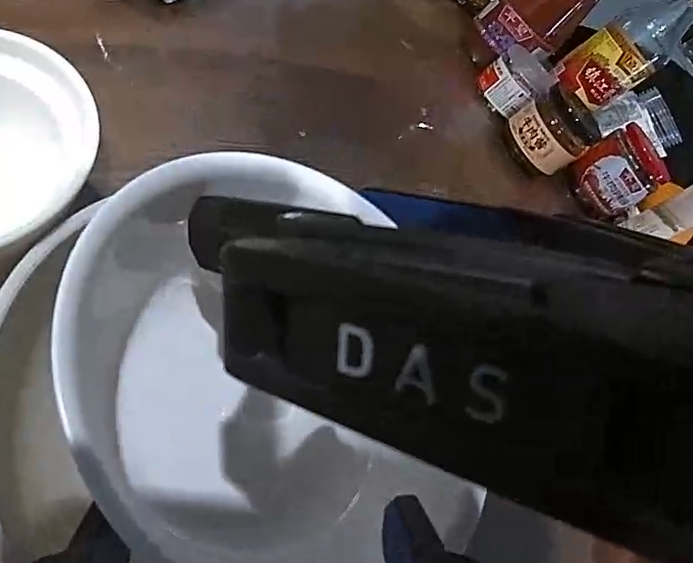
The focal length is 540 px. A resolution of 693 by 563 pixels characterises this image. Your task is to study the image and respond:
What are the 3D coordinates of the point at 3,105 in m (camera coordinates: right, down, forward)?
(-0.104, -0.061, 0.139)

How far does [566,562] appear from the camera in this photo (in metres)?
0.266

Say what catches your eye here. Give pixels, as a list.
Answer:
- smaller white plate (174, 431)

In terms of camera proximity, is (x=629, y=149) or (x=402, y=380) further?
(x=629, y=149)

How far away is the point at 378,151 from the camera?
1.032 feet

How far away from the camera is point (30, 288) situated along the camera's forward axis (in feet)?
0.351

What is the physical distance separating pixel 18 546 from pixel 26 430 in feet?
0.081

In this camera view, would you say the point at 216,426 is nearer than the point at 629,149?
Yes

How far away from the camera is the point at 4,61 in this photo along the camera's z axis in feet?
0.426

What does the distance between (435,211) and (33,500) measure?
128mm

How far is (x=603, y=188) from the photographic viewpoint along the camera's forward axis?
1.499 ft

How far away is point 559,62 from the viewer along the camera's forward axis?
47.9 centimetres

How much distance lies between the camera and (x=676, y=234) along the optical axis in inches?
16.01

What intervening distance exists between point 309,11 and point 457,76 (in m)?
0.151

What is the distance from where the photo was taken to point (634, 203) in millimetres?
454

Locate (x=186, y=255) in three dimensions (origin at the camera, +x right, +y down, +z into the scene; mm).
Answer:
(-42, -7, 138)

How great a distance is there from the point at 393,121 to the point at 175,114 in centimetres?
15.5

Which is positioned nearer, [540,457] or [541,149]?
[540,457]
